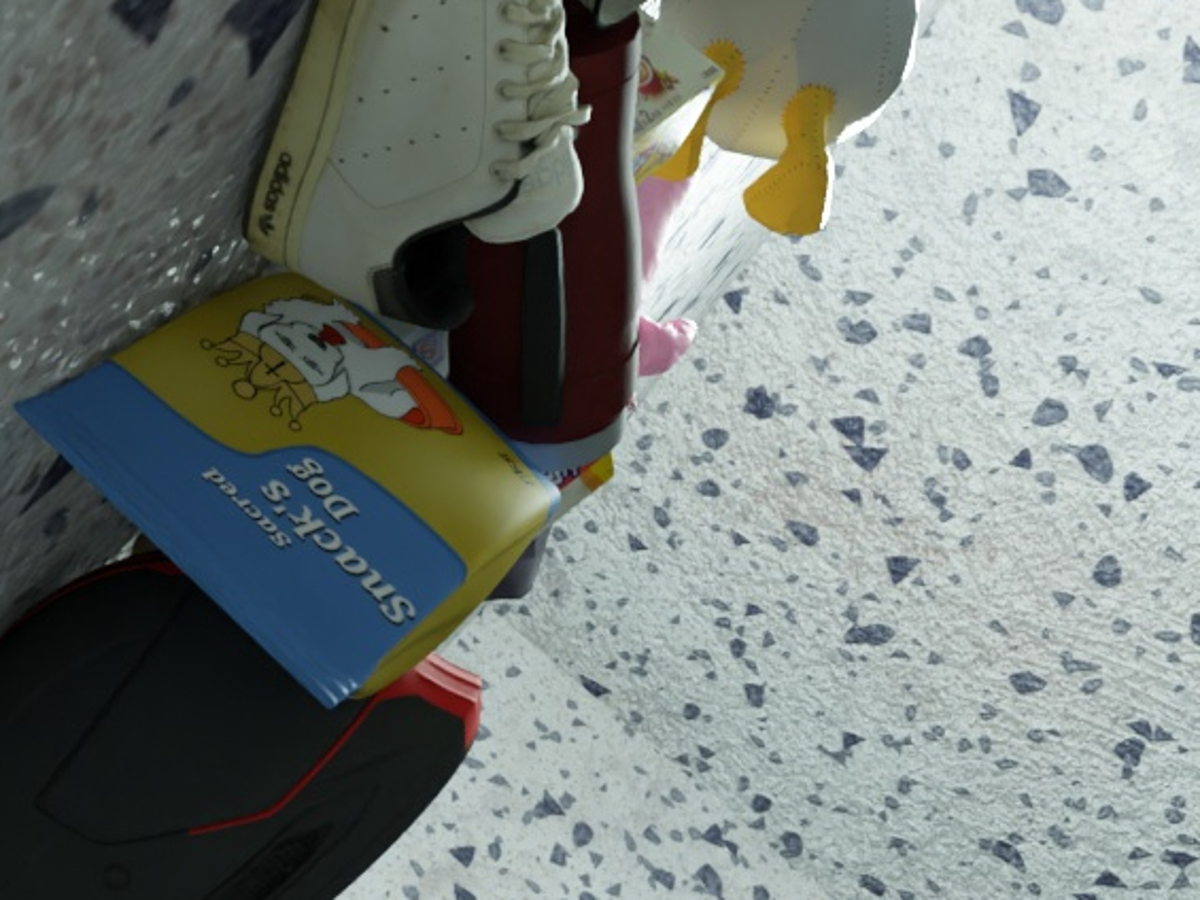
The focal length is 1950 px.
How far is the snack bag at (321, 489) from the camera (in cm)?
75.6
